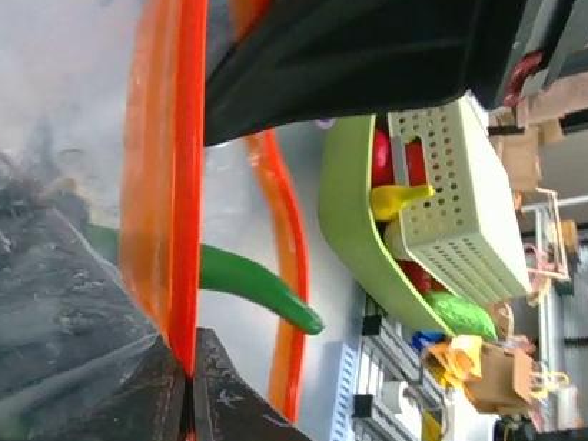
The 3D distance between the point at (385, 131) and the point at (448, 218) comes to 5.7 inches.
The segment joining the point at (178, 375) and the point at (369, 208) has a length of 24.2 inches.
The distance between the lens and the point at (369, 208) is 28.0 inches.
A straight line from the point at (118, 408) to the point at (437, 415) would be 38.6 inches long.
The depth gap between the point at (178, 375) and the farther point at (385, 131) is 27.3 inches.
